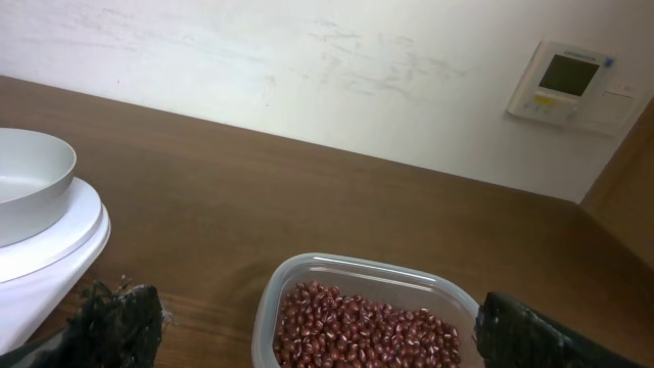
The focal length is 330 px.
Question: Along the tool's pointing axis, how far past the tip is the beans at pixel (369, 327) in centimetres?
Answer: The beans at pixel (369, 327) lie ahead of the gripper tips, along the gripper axis, by 9.9 centimeters.

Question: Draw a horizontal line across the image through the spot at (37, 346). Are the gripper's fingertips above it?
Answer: Yes.

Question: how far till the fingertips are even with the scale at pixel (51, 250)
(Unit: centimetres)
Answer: Along where the gripper points, the separation between its tips and the scale at pixel (51, 250) is 13.3 centimeters.

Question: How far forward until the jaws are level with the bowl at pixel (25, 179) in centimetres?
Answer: To be level with the bowl at pixel (25, 179), the gripper must still advance 19.5 centimeters.

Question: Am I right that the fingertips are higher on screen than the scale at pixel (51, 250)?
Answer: No.

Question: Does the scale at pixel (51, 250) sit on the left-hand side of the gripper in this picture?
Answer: yes

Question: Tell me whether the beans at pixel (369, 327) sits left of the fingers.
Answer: no

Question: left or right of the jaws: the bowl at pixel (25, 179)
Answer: Relative to the gripper, the bowl at pixel (25, 179) is on the left.

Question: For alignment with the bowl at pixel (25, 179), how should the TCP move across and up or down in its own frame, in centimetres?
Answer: The sideways and vertical offset from the gripper's axis to the bowl at pixel (25, 179) is 26.9 centimeters to the left and 4.8 centimeters down.

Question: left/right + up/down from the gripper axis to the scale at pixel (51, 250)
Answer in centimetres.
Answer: To line the gripper up with the scale at pixel (51, 250) in its own frame, it should move 20.9 centimeters to the left and 8.0 centimeters down.

